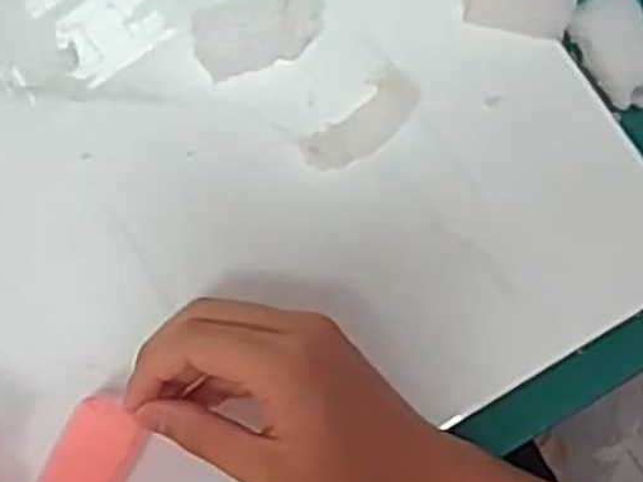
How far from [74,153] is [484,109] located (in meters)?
0.191

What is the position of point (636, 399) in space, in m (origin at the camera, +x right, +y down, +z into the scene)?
(0.367, 0.192, 1.105)

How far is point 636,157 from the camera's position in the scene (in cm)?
42.1

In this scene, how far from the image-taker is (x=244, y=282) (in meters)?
0.422

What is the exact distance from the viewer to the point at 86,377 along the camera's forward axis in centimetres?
41.2

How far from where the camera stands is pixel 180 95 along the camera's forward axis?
0.432m

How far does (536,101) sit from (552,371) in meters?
0.121

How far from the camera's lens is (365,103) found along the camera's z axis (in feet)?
1.391

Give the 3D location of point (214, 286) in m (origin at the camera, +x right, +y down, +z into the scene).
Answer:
(-0.051, 0.022, 0.419)

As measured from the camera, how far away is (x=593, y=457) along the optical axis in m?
1.093

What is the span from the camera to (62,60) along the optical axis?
43.7cm

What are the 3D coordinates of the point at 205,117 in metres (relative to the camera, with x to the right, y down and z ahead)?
(-0.056, -0.056, 0.430)

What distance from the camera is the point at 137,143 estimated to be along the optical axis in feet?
1.411

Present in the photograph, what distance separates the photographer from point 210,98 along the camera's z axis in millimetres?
431

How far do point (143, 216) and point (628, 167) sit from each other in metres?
0.218
